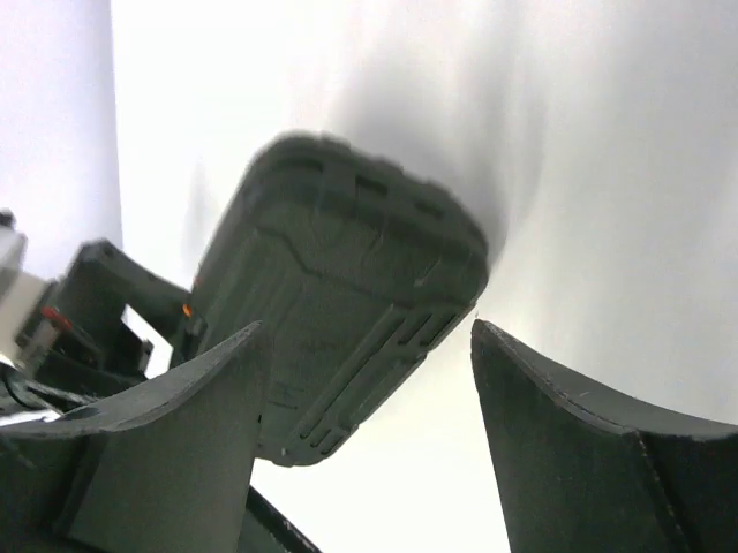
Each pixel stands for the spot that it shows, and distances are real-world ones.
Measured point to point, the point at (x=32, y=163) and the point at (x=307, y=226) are 65.5 centimetres apart.
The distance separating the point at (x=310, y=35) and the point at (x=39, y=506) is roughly 39.6 centimetres.
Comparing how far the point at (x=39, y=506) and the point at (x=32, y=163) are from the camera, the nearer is the point at (x=39, y=506).
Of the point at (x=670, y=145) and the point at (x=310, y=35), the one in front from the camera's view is the point at (x=670, y=145).
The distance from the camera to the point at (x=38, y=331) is 28.5 centimetres.
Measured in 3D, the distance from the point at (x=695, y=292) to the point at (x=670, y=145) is 7.0 centimetres.
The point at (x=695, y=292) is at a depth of 21.0 centimetres.
